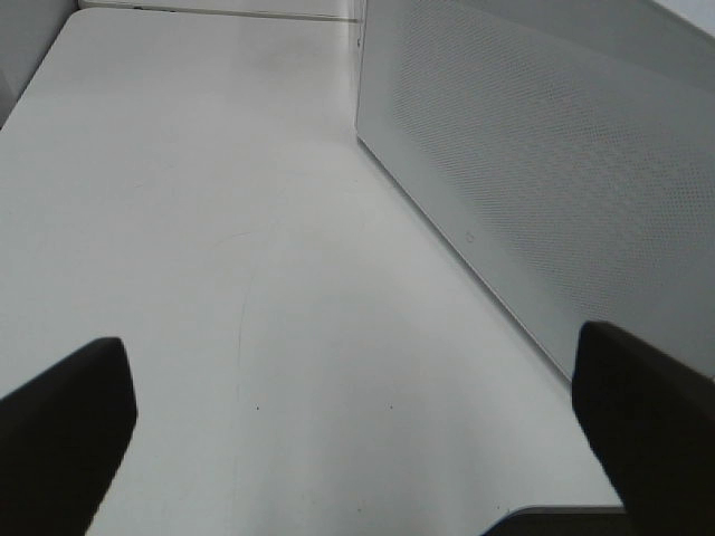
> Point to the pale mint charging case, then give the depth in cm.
I don't see any pale mint charging case in this image.
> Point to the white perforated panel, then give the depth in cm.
(x=536, y=168), 34.5 cm
